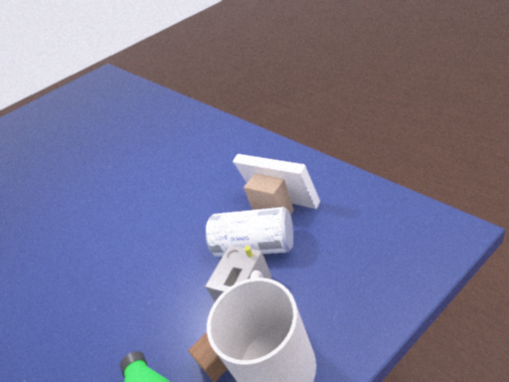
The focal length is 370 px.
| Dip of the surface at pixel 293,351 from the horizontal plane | 90 degrees |
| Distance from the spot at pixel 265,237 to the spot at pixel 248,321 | 5 inches |
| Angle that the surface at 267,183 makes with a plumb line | 90 degrees |
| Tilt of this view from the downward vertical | 52 degrees |
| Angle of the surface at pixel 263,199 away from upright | 0 degrees |
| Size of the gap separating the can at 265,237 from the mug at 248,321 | 3 inches |
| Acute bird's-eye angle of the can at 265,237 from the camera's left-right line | 9 degrees |
